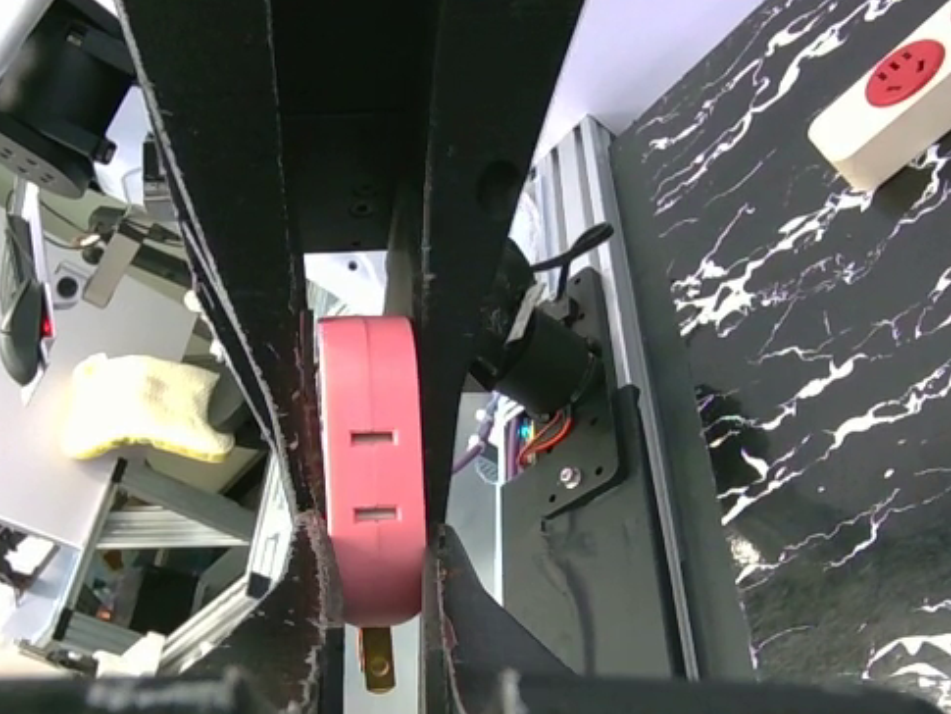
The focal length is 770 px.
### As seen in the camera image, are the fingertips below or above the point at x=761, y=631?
above

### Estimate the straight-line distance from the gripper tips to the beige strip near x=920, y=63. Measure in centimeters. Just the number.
40.1

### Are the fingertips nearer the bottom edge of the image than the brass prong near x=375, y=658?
no

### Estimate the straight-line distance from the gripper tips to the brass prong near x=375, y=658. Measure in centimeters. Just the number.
2.4

